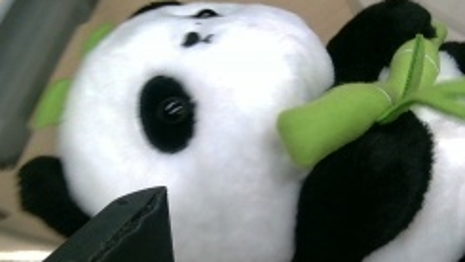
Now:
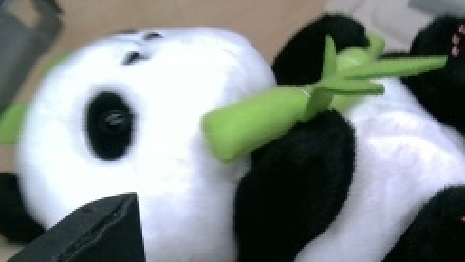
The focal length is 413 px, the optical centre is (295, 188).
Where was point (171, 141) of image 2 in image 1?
[238, 136]
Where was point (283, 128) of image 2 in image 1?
[361, 130]
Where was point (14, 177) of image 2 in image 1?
[57, 161]
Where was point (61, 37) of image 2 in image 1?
[100, 4]
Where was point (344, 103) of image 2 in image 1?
[419, 104]
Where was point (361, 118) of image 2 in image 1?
[432, 118]
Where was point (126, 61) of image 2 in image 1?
[185, 43]
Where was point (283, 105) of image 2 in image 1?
[363, 106]
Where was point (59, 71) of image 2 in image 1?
[107, 47]
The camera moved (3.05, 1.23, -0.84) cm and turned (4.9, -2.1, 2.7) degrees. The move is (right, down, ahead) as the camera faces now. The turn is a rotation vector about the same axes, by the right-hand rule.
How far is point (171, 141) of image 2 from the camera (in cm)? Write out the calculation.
Same point in image 1: (238, 136)
Lens distortion: small
Corrected for the turn = (238, 136) rotated by (-4.9, 2.1, -2.7) degrees = (252, 174)
Shift in x = 252 - 171 = 81 px
Pixels from centre = 252 - 295 = -43 px
Depth = (focal length * move right - pixels from centre * move ahead) / shift = (413 * 3.05 - (-43) * (-0.84)) / 81 = (1259.65 - 36.12) / 81 = 1223.53 / 81 = 15.1 cm
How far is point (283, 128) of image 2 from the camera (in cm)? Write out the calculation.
Same point in image 1: (361, 130)
Lens distortion: small
Corrected for the turn = (361, 130) rotated by (-4.9, 2.1, -2.7) degrees = (374, 162)
Shift in x = 374 - 283 = 91 px
Pixels from centre = 374 - 295 = 79 px
Depth = (focal length * move right - pixels from centre * move ahead) / shift = (413 * 3.05 - 79 * (-0.84)) / 91 = (1259.65 - (-66.36)) / 91 = 1326.01 / 91 = 14.6 cm
